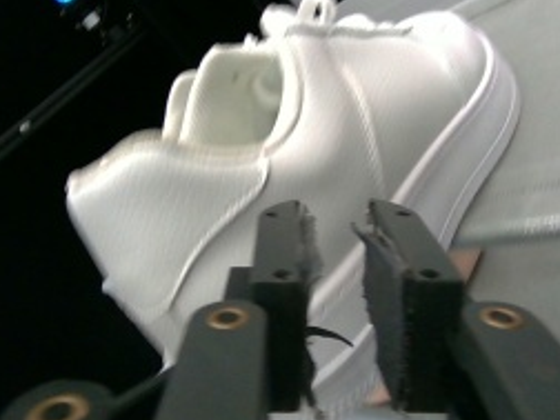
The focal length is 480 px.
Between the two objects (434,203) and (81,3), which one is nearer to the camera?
(434,203)

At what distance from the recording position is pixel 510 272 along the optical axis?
401 mm

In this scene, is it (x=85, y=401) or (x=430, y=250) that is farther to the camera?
(x=430, y=250)

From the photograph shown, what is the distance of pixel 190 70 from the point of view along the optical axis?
4.699ft

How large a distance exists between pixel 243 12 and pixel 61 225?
795 millimetres

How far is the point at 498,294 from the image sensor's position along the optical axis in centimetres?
39.3

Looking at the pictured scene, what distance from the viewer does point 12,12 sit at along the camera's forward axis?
1.207 meters

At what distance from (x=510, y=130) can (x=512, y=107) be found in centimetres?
1.4

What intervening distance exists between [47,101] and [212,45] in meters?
0.510

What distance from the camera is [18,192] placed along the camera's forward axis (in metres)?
1.163

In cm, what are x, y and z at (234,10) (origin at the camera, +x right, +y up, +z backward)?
(-13.4, 59.5, -144.2)

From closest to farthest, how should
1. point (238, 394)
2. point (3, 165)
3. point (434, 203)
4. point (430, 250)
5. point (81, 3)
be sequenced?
point (238, 394) → point (430, 250) → point (434, 203) → point (3, 165) → point (81, 3)

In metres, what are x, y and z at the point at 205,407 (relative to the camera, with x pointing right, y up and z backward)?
(-0.008, -0.022, -0.055)

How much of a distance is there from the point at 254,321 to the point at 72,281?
126.6cm

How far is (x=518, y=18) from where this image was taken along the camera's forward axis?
31.5cm

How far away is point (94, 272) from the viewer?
125.0 cm

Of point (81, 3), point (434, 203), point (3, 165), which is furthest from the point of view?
point (81, 3)

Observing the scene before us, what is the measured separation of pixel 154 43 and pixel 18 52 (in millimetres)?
363

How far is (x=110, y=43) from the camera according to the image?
4.398ft

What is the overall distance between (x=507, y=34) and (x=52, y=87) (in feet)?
3.960

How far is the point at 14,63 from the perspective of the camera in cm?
119.8

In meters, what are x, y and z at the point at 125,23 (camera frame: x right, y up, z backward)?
(-0.434, 0.526, -1.371)

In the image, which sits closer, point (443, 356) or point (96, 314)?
point (443, 356)
